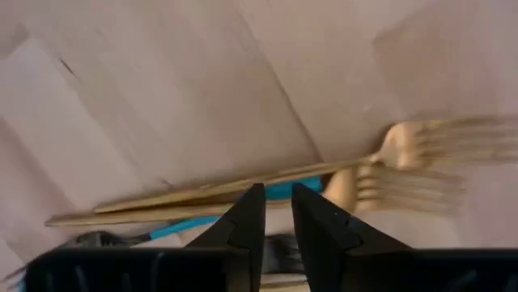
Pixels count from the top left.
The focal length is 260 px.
Please find the distance between the gold fork @ [426, 143] and the gripper's fingertips. [centimetres] A rough figure will do. Say it as you would aloud.
Eight centimetres.

